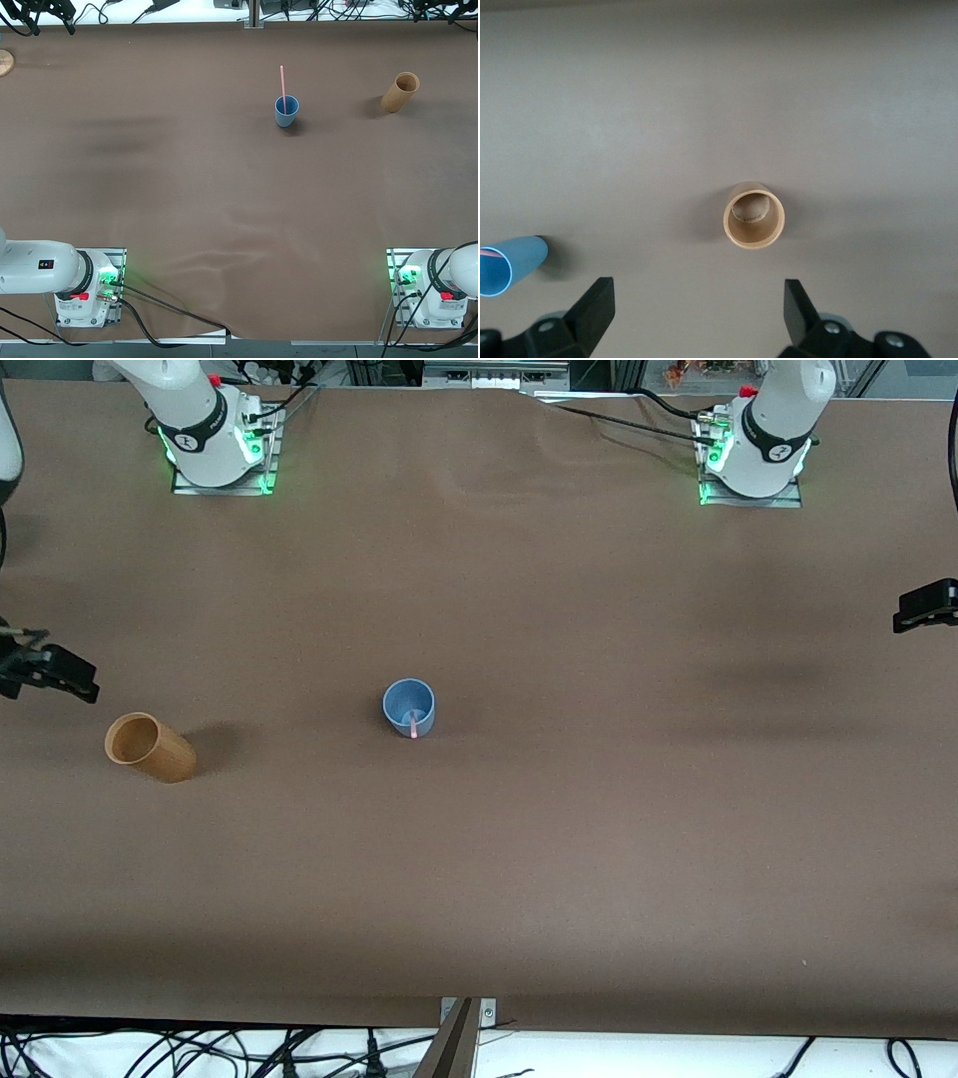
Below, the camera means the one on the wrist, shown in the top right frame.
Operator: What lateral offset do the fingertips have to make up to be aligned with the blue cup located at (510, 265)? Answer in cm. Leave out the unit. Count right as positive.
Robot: -30.6
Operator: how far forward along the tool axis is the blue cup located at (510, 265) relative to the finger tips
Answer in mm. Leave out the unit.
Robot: 264
